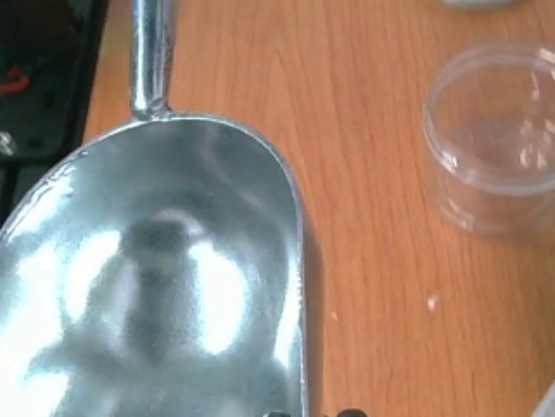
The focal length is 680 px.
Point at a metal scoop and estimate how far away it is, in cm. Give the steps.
Location: (147, 307)
Edges: (0, 235), (318, 330)
Span in pixels = sqrt((318 - 0)^2 + (330 - 235)^2) = 332 px
Actual span: about 6.0 cm
Depth = focal length * actual span / span in pixels = 680 * 6.0 / 332 = 12.3 cm
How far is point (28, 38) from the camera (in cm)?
42.8
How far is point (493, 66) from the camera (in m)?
0.364
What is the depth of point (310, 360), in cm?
10.8
